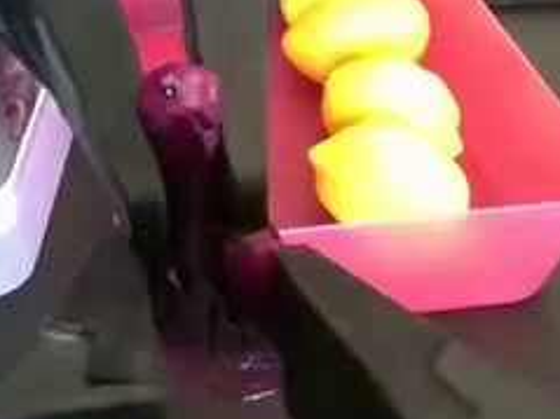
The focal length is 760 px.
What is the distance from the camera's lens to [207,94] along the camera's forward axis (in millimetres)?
100

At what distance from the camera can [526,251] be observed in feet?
1.039

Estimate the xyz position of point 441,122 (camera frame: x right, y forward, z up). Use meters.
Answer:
(0.075, 0.377, 0.042)

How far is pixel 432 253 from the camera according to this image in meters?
0.308

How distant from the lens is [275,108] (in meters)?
0.439

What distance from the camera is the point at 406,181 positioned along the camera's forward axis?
341 mm

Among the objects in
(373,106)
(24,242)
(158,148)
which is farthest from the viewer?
(373,106)

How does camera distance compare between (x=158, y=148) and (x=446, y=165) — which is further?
(x=446, y=165)

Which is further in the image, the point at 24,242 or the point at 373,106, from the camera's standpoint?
the point at 373,106

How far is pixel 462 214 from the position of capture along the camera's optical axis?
0.294 meters

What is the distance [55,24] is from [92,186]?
29.9 cm

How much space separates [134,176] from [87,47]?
21 mm

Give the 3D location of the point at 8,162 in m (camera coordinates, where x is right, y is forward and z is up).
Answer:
(-0.148, 0.402, 0.025)

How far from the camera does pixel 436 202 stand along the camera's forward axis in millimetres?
340

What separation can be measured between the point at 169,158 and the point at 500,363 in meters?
0.257

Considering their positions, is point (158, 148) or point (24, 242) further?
point (24, 242)

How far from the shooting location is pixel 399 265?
0.311 metres

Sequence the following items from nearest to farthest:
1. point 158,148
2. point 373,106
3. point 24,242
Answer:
1. point 158,148
2. point 24,242
3. point 373,106

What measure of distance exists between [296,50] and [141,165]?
0.347 metres

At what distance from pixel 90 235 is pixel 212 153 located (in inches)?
11.25

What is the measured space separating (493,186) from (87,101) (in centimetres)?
31.1

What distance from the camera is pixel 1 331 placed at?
32.8 centimetres

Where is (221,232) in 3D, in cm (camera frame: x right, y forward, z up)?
(-0.8, 10.3, -0.3)
